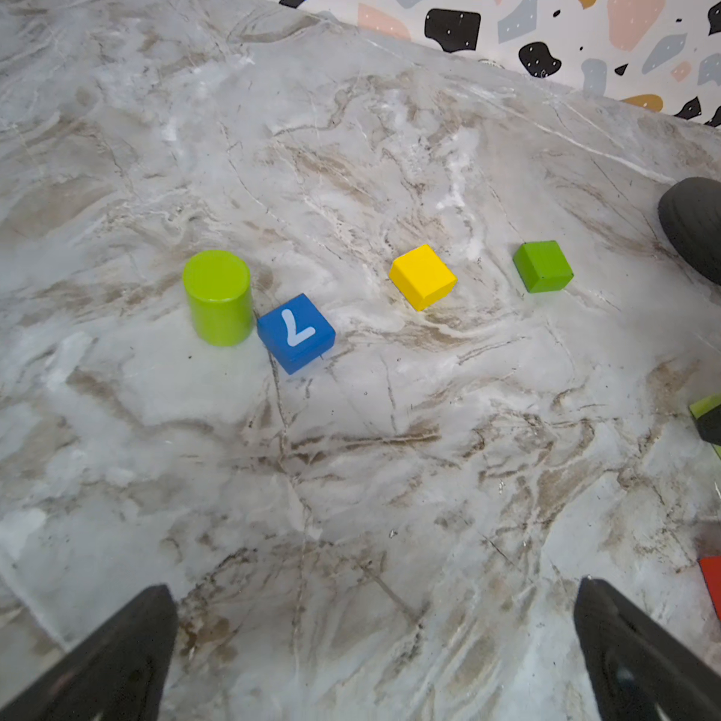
**Would the green cube at (x=539, y=261) have to shift left in the image to move horizontally toward the yellow cube at (x=423, y=279)?**
Yes.

**From the viewpoint of someone looking out from the camera, is the lime green wooden cylinder at (x=215, y=276) on their left or right?**
Left.

**Putting the dark blue cube at (x=295, y=331) and the yellow cube at (x=423, y=279) in a lunchbox without changing their sideways order in the image, on which side does the dark blue cube at (x=295, y=331) end up: right or left?**
Left.

**After a quarter turn to the right, which edge would the lime green wooden cylinder at (x=215, y=276) be closer to, the top or bottom?**
Top.

**If I exchange the positions of the green cube at (x=539, y=261) and the dark blue cube at (x=295, y=331), which way does the green cube at (x=539, y=261) travel in this photo, right or left?**
Left.

